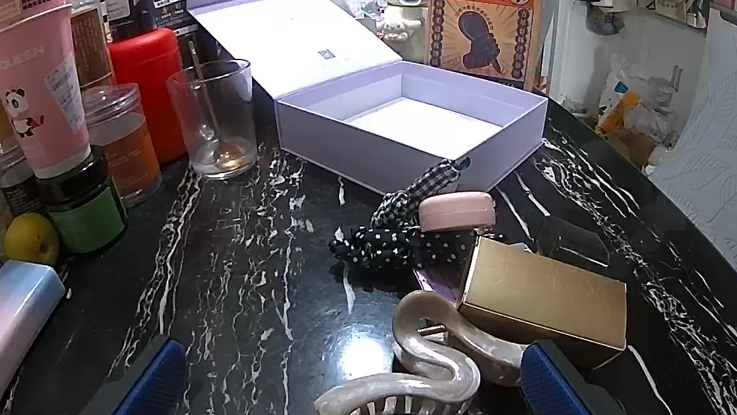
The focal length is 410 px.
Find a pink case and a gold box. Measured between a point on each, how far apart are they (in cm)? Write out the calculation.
Pink case: at (455, 209), depth: about 23.7 cm
Gold box: at (546, 301), depth: about 19.4 cm
Difference across the image: about 6.4 cm
Depth difference = 23.7 - 19.4 = 4.3 cm
Distance = sqrt(difference across the image^2 + depth difference^2) = sqrt(6.4^2 + 4.3^2) = 7.7 cm
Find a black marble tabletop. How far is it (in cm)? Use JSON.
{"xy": [246, 277], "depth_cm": 28.7}
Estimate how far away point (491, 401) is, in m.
0.198
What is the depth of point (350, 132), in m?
0.359
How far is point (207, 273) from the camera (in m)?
0.291
